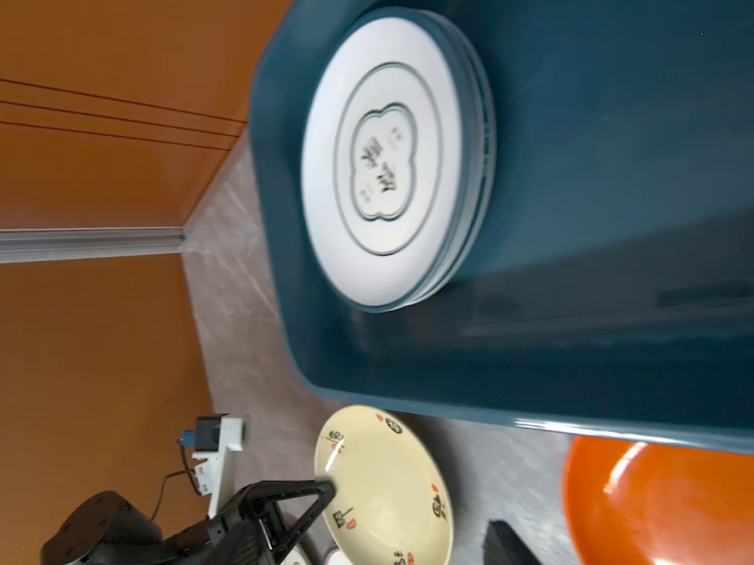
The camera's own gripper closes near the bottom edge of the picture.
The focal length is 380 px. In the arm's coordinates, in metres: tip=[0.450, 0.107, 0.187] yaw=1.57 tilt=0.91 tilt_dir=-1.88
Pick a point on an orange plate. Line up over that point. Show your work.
Orange plate: pixel (752, 561)
Going straight down, the gripper lands at: (547, 421)
Error right in the image ≈ 0.063 m
Error up in the image ≈ -0.063 m
Image right, in the arm's axes = (cos(yaw), sin(yaw)) = (cos(1.57), sin(1.57)) = (0.001, 1.000)
Image up, in the arm's axes = (-sin(yaw), cos(yaw)) = (-1.000, 0.001)
Move = error right × image right + error up × image up = 0.063 × (0.001, 1.000) + (-0.063) × (-1.000, 0.001) = (0.063, 0.063) m
Goal = tip + move = (0.450, 0.107) + (0.063, 0.063) = (0.513, 0.170) m
Distance to move = √(0.063² + 0.063²) = 0.089 m
Lined up to begin with (within 0.02 m)? 0.089 ≥ 0.02, so no
